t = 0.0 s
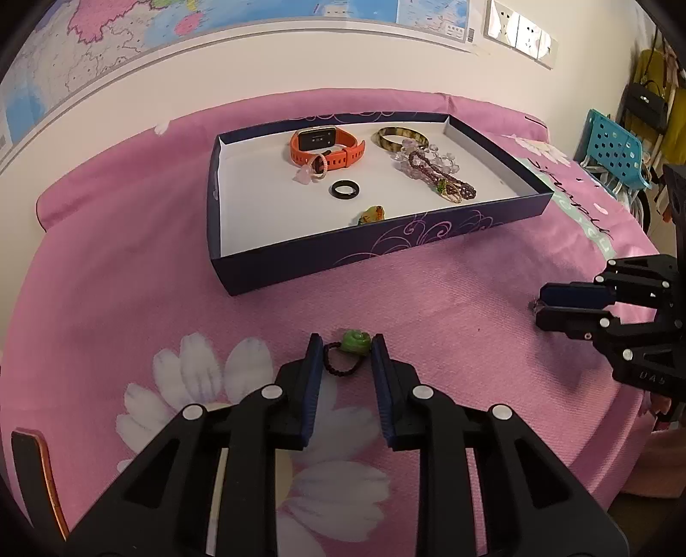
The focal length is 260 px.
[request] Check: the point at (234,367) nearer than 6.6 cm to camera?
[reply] Nope
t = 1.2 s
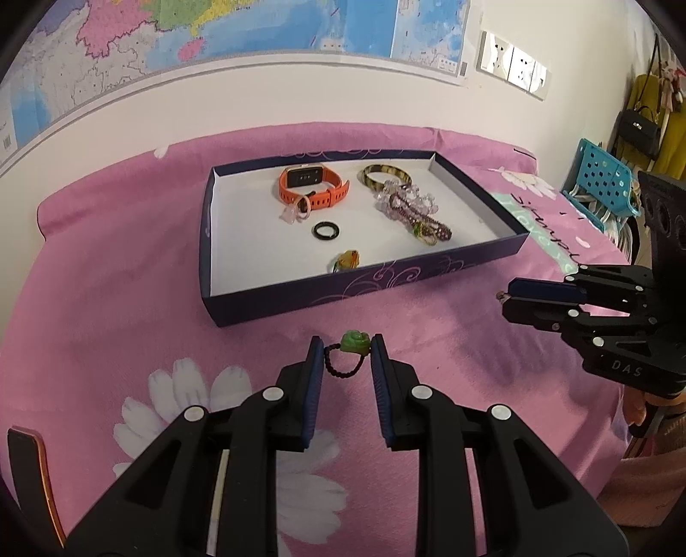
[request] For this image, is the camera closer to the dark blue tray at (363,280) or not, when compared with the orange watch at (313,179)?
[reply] Yep
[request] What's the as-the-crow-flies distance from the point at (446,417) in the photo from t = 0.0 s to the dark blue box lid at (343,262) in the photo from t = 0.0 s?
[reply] Approx. 10.9 cm
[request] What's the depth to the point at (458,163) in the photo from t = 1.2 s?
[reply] Approx. 43.2 cm
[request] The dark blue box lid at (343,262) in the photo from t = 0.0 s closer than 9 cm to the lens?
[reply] Nope
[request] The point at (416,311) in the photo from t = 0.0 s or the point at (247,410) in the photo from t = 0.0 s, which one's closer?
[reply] The point at (247,410) in the photo from t = 0.0 s
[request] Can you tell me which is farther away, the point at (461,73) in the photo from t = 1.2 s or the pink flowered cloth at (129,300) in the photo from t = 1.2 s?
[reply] The point at (461,73) in the photo from t = 1.2 s
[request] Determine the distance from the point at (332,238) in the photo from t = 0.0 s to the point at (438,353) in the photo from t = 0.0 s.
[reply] Approx. 8.3 cm
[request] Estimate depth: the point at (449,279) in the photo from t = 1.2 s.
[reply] Approx. 20.9 cm
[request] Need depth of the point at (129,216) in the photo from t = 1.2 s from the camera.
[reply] Approx. 23.3 cm
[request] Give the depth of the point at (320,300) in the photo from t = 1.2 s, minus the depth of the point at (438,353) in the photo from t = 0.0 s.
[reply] 4.6 cm
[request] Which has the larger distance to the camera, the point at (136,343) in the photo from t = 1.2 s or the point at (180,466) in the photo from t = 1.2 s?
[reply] The point at (136,343) in the photo from t = 1.2 s
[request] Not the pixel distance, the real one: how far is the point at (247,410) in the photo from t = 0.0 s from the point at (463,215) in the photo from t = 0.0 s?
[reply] Approx. 16.6 cm
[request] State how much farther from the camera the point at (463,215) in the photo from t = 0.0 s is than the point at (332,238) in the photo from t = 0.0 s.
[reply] Approx. 2.5 cm
